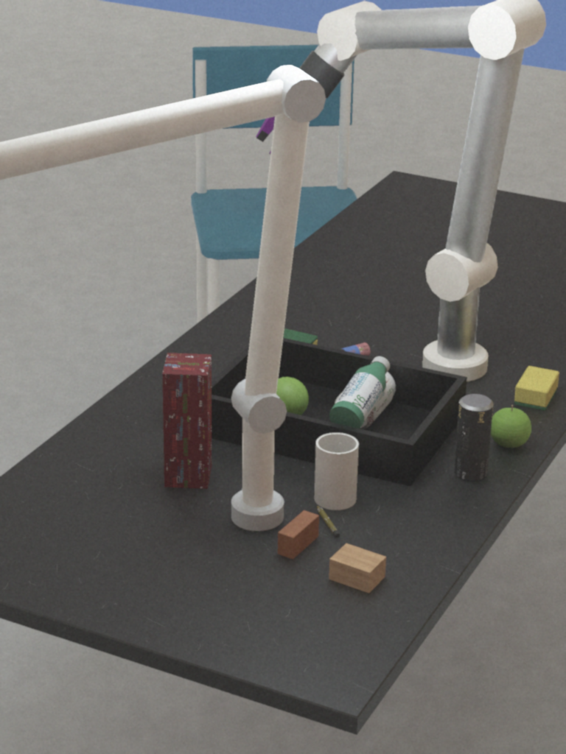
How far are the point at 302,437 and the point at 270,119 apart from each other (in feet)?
2.342

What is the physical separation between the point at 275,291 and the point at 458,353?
2.250ft

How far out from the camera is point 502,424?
9.006ft

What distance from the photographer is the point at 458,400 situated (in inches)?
110.91

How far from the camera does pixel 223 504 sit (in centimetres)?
260.7

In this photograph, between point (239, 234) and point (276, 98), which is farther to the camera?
point (239, 234)

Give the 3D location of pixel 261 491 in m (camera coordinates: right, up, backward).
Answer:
(-0.031, -0.171, -2.522)

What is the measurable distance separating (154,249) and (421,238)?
6.150 feet

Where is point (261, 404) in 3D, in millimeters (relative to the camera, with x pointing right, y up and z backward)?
(-31, -40, -2441)

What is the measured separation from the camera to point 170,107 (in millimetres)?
2200

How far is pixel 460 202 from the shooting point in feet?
9.359

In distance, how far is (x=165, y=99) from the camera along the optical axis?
6.669 metres

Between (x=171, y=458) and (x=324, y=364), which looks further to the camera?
(x=324, y=364)

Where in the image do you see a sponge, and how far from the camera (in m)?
(536, 388), 2.890 m

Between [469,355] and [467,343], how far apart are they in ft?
0.085

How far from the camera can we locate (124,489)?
2.641 meters

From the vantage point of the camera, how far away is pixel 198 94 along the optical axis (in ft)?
14.297

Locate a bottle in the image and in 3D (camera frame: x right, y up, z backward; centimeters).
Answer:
[361, 394], at (12.6, -2.8, -270.7)

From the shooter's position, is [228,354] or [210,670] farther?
[228,354]
